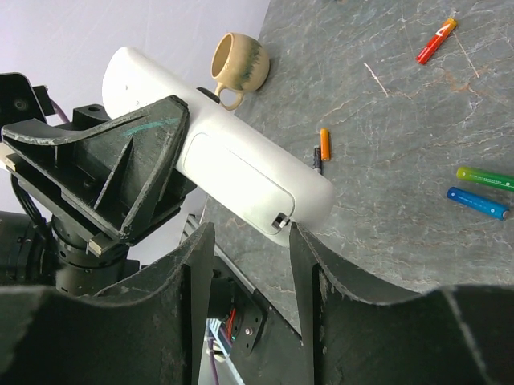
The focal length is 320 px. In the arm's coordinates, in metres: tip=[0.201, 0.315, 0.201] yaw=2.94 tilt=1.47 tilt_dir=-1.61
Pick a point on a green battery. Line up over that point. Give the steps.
Green battery: at (499, 180)
Where the gripper would land: (272, 236)
Offset right in the image ≈ 0.055 m
Offset up in the image ≈ 0.056 m
Image right, in the arm's axes = (cos(yaw), sin(yaw)) = (cos(2.94), sin(2.94)) = (-0.980, 0.200)
Image up, in the arm's axes = (-sin(yaw), cos(yaw)) = (-0.200, -0.980)
Move = offset right · image right + offset up · image up = 0.055 · (-0.980, 0.200) + 0.056 · (-0.200, -0.980) = (-0.065, -0.044) m
Target = tip + move = (0.201, 0.315) + (-0.065, -0.044) = (0.136, 0.271) m
Distance to move = √((-0.065)² + (-0.044)²) = 0.078 m
Lined up before the move (within 0.02 m)? 0.078 ≥ 0.02, so no
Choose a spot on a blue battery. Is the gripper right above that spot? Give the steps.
Blue battery: at (480, 204)
Where the gripper would land: (272, 236)
Offset right in the image ≈ 0.038 m
Offset up in the image ≈ 0.044 m
Image right, in the arm's axes = (cos(yaw), sin(yaw)) = (cos(2.94), sin(2.94)) = (-0.980, 0.200)
Image up, in the arm's axes = (-sin(yaw), cos(yaw)) = (-0.200, -0.980)
Move = offset right · image right + offset up · image up = 0.038 · (-0.980, 0.200) + 0.044 · (-0.200, -0.980) = (-0.046, -0.036) m
Target = tip + move = (0.201, 0.315) + (-0.046, -0.036) = (0.155, 0.279) m
Distance to move = √((-0.046)² + (-0.036)²) = 0.058 m
Lined up (within 0.02 m)? 0.058 ≥ 0.02, so no
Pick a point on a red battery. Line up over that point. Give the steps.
Red battery: at (448, 26)
Where the gripper would land: (272, 236)
Offset right in the image ≈ 0.070 m
Offset up in the image ≈ 0.213 m
Image right, in the arm's axes = (cos(yaw), sin(yaw)) = (cos(2.94), sin(2.94)) = (-0.980, 0.200)
Image up, in the arm's axes = (-sin(yaw), cos(yaw)) = (-0.200, -0.980)
Move = offset right · image right + offset up · image up = 0.070 · (-0.980, 0.200) + 0.213 · (-0.200, -0.980) = (-0.111, -0.195) m
Target = tip + move = (0.201, 0.315) + (-0.111, -0.195) = (0.090, 0.120) m
Distance to move = √((-0.111)² + (-0.195)²) = 0.224 m
Lined up before the move (within 0.02 m)? 0.224 ≥ 0.02, so no
